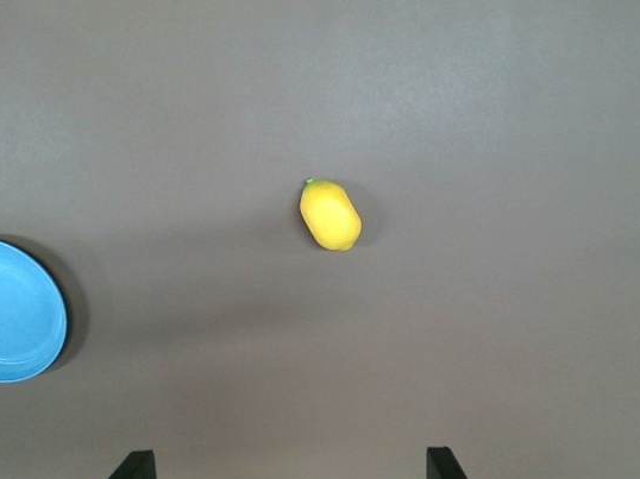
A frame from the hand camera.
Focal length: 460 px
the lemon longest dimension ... 9 centimetres
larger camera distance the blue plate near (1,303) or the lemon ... the blue plate
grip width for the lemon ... 6 centimetres
